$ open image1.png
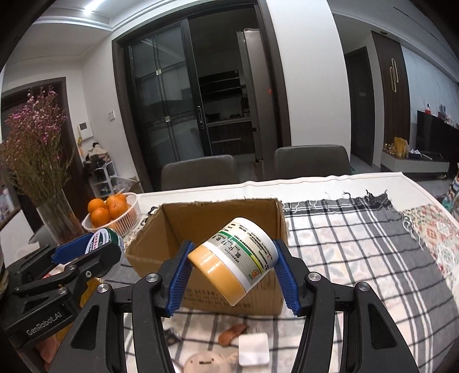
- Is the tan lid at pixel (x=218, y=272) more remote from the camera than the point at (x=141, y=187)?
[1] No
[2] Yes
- [1]
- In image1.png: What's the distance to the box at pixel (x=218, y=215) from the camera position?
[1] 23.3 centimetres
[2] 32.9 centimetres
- [2]
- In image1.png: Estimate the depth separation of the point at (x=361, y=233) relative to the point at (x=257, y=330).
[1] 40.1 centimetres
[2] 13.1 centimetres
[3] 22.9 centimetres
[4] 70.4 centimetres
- [2]
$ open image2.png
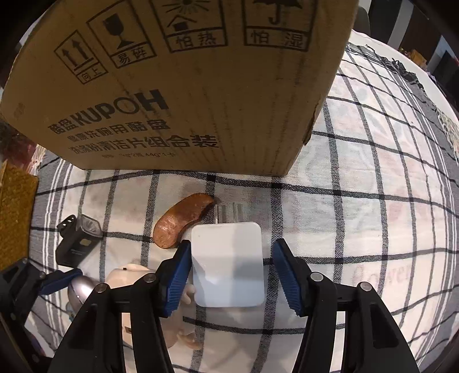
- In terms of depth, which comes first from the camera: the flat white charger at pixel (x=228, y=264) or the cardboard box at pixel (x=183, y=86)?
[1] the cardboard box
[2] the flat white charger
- [1]
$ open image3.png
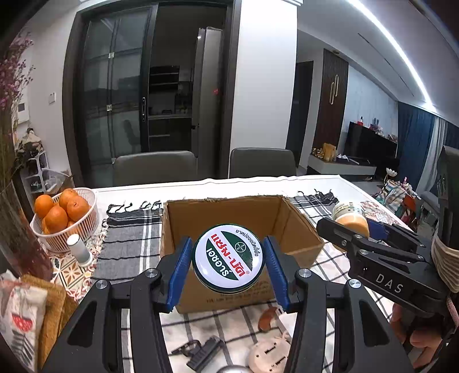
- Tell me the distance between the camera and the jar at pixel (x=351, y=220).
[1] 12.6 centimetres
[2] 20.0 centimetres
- [1]
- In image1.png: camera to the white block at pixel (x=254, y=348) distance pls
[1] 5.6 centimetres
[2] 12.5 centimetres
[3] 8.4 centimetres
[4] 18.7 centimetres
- [4]
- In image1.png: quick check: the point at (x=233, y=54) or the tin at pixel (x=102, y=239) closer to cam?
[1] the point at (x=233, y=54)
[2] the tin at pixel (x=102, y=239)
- [2]
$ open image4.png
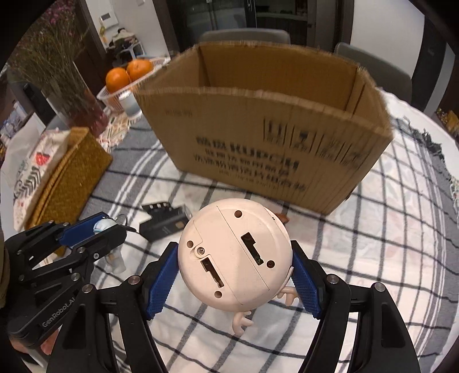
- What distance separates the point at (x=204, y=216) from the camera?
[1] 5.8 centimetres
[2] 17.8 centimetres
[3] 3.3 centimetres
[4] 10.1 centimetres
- [4]
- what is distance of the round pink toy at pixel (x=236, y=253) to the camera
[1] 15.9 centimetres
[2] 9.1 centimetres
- [2]
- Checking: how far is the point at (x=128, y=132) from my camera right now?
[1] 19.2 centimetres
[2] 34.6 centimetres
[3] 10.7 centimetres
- [2]
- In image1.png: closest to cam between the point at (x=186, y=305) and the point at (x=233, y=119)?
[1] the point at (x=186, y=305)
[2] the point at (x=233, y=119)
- [1]
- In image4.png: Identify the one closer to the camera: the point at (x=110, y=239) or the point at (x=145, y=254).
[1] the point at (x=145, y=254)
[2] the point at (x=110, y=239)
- [2]
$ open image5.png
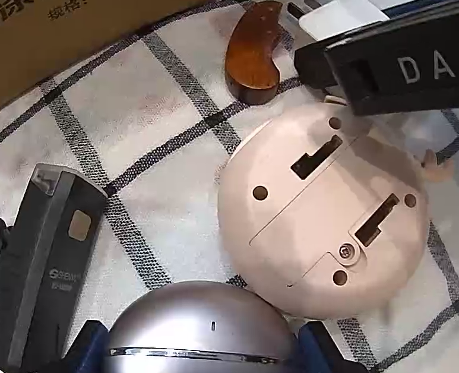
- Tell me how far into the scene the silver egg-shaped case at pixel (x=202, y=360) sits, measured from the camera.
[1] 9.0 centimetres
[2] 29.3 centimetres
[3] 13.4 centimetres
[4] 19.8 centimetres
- [1]
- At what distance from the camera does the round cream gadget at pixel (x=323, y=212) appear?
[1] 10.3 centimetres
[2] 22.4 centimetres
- [1]
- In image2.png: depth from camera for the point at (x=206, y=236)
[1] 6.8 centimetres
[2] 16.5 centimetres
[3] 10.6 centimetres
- [3]
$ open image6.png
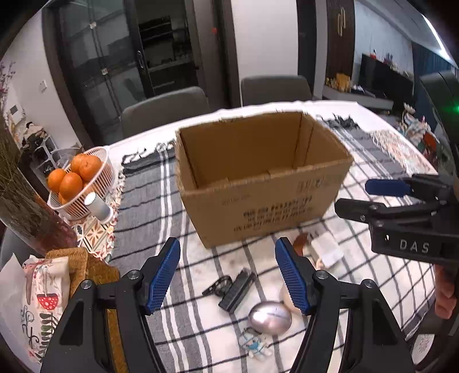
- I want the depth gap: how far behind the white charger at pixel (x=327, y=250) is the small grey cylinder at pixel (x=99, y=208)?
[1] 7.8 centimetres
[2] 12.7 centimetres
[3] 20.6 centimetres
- [1]
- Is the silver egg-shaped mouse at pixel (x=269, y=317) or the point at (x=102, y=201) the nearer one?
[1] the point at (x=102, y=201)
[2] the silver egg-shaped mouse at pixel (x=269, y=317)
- [2]
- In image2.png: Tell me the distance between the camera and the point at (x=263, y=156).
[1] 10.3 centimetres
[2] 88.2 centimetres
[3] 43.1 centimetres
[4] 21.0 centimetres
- [1]
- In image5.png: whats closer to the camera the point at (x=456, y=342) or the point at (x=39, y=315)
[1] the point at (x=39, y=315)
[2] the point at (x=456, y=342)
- [1]
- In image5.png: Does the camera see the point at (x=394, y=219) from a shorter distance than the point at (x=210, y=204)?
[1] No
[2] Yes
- [2]
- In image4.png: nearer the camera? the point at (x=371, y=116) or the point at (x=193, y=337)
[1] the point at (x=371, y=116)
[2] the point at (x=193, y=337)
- [1]
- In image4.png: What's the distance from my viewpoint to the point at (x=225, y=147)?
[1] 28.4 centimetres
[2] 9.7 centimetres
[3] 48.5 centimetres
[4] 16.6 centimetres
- [4]
